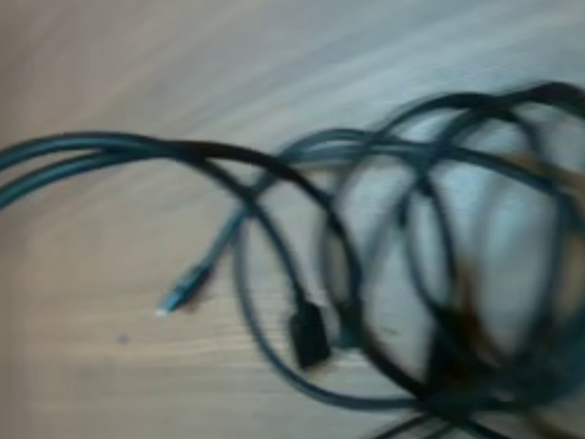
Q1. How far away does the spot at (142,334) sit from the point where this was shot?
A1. 0.56 m

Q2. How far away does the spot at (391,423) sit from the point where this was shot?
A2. 0.35 m

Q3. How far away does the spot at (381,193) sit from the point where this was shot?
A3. 0.36 m

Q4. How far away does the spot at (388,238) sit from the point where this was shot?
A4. 0.36 m

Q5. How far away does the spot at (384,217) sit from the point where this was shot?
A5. 0.36 m

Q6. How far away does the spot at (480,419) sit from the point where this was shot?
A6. 0.31 m

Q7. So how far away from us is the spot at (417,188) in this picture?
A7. 0.34 m

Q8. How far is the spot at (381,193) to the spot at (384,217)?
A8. 0.01 m

